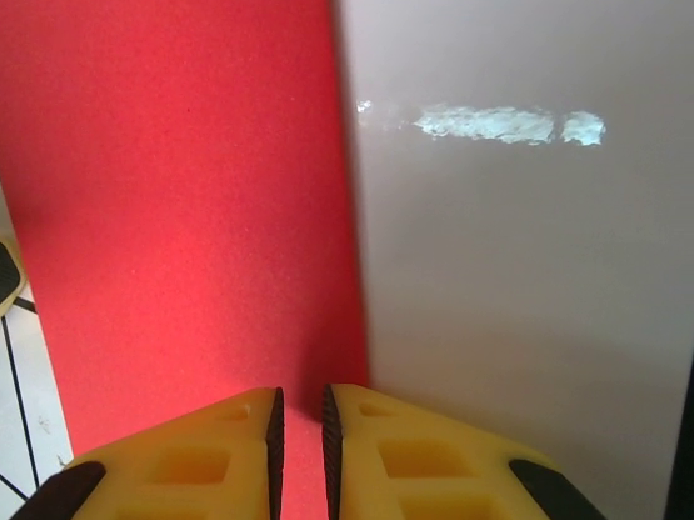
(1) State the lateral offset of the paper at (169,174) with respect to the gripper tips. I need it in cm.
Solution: left 2.8 cm
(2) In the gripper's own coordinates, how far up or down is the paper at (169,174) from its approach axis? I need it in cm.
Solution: up 3.6 cm
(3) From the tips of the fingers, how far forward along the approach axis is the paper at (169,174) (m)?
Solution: ~0.030 m
